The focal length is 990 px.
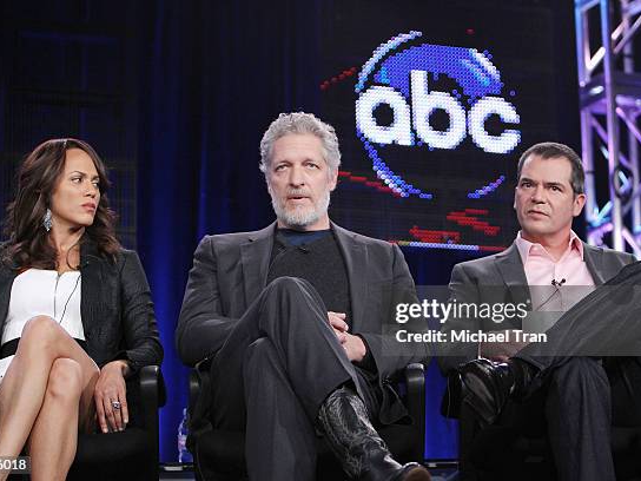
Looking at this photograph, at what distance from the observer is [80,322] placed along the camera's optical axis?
301 centimetres

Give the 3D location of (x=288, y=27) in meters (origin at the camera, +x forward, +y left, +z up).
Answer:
(5.24, 0.17, 1.12)

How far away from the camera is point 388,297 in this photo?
9.97 feet

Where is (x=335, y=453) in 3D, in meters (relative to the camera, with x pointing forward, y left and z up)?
(2.28, -0.03, -0.49)

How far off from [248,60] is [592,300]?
293 cm

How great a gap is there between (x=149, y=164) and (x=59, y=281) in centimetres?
208

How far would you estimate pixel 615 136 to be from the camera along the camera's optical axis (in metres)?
5.34

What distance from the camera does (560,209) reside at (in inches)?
132

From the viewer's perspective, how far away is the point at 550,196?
3341 millimetres

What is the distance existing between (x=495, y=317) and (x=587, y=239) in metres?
2.59

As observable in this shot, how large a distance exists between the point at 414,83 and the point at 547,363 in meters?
2.75

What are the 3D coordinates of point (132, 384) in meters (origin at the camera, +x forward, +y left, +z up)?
(2.82, 0.54, -0.41)

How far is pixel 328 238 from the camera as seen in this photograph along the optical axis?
125 inches

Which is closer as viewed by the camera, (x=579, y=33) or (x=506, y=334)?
(x=506, y=334)

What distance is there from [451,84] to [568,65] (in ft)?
2.66

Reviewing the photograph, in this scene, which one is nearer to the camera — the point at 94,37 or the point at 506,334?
the point at 506,334

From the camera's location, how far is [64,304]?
3.00m

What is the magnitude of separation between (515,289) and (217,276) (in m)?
0.97

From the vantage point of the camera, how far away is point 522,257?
3383 millimetres

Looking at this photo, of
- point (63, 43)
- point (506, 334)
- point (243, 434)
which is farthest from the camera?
point (63, 43)

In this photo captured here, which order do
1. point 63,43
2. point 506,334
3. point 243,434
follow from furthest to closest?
point 63,43 > point 506,334 > point 243,434

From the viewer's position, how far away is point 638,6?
18.0ft

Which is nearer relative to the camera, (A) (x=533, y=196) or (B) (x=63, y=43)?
(A) (x=533, y=196)
